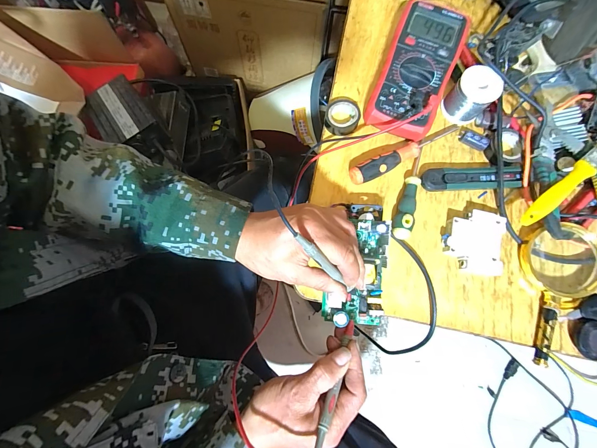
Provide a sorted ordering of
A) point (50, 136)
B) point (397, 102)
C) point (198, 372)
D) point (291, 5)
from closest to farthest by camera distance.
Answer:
point (50, 136), point (198, 372), point (397, 102), point (291, 5)

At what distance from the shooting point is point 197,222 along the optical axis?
0.905 ft

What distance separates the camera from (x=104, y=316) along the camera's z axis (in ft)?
0.960

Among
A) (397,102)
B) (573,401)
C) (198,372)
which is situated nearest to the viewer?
(198,372)

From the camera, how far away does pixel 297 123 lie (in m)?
0.736

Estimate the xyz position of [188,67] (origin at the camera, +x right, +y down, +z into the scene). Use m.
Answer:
(-0.366, -0.521, 0.936)

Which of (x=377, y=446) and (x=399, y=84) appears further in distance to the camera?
(x=377, y=446)

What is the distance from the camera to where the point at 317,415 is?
0.868ft

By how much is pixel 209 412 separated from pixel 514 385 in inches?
35.64

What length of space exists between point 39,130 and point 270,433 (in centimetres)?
35.3

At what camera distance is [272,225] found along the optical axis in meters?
0.271

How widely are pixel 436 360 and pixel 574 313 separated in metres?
0.594

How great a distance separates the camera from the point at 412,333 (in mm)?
826

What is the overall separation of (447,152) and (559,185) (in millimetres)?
130

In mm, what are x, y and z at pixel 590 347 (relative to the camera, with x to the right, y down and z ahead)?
(341, 144, 328)

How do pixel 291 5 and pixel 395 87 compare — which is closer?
pixel 395 87

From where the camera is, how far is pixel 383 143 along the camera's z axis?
1.293 ft

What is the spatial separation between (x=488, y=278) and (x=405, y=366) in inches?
23.78

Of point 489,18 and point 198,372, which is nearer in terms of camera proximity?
point 198,372

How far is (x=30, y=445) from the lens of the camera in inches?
6.54

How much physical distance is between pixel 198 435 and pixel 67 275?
0.224 metres

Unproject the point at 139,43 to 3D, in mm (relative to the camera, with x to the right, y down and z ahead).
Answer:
(-454, -516, 804)

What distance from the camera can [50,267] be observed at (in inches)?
9.71
